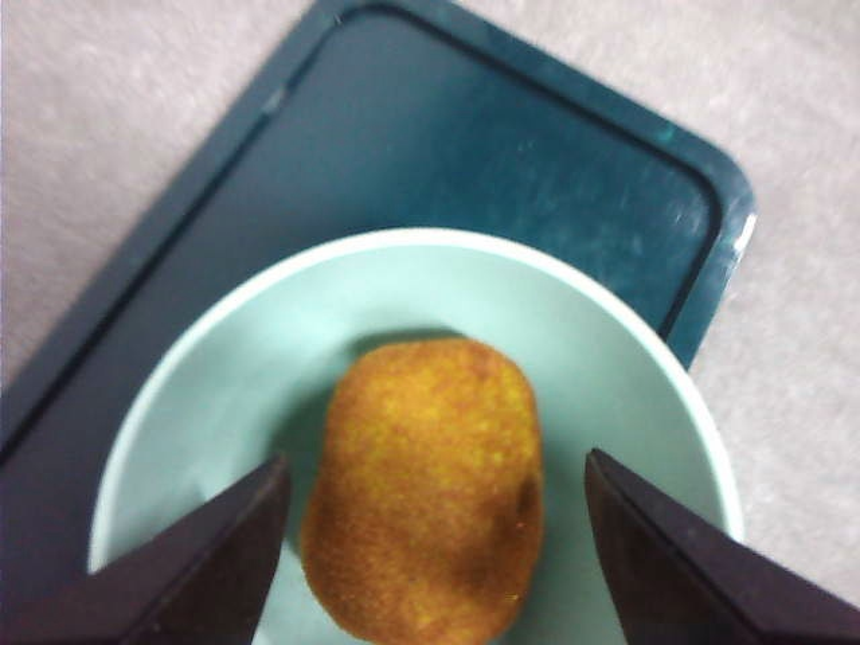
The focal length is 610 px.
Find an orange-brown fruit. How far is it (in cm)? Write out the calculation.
Position in the image: (427, 485)
Edge pixels: (311, 491), (542, 491)
Apparent span = 542 - 311 = 231 px
Actual span ≈ 5.3 cm
Distance from the camera = focal length · actual span / apparent span = 610 · 5.3 / 231 = 14.0 cm
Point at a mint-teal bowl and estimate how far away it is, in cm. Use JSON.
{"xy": [618, 337], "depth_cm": 13.2}
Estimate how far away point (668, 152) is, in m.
0.20
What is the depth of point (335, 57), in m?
0.21
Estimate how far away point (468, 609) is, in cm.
12.7
